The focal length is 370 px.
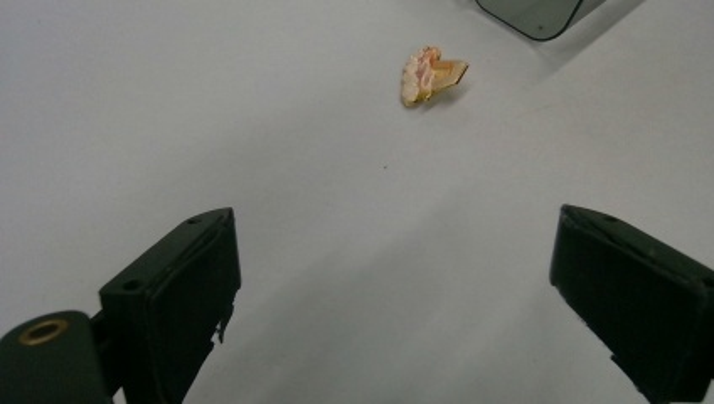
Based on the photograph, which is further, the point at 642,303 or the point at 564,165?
the point at 564,165

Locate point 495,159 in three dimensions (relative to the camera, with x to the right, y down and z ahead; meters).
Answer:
(0.061, -0.019, 0.161)

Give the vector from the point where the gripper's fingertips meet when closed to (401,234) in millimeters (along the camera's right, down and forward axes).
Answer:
(8, 5, 30)

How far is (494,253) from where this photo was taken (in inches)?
5.53

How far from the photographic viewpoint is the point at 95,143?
0.16 meters

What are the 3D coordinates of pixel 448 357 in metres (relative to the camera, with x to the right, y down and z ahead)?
(0.031, 0.052, 0.123)

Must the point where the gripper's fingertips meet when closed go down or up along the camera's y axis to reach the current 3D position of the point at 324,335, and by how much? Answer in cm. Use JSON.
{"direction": "down", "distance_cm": 3.8}

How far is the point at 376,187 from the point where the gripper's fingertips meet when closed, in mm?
42

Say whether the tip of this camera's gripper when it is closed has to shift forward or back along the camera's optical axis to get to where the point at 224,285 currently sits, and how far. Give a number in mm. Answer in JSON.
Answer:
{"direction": "back", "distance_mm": 29}

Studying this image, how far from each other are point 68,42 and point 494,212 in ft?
0.76

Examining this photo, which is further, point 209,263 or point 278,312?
point 278,312

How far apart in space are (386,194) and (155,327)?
105 millimetres

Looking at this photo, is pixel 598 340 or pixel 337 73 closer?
pixel 598 340

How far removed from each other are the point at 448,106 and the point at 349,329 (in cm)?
11.2

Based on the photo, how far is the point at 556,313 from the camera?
130mm

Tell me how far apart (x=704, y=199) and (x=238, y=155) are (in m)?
0.20

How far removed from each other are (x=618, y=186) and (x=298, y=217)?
0.14 m

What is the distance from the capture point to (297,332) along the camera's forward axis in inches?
4.96

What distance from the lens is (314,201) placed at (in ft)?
0.49

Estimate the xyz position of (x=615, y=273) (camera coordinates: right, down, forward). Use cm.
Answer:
(5.2, 1.4, 7.3)

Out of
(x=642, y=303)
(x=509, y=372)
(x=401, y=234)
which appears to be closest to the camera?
(x=642, y=303)

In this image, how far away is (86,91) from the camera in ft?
0.58

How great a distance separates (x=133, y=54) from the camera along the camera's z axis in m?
0.19

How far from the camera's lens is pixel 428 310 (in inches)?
5.11

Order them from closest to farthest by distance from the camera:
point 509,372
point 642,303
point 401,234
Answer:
point 642,303, point 509,372, point 401,234

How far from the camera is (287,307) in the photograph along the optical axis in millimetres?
130

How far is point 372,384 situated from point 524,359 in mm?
52
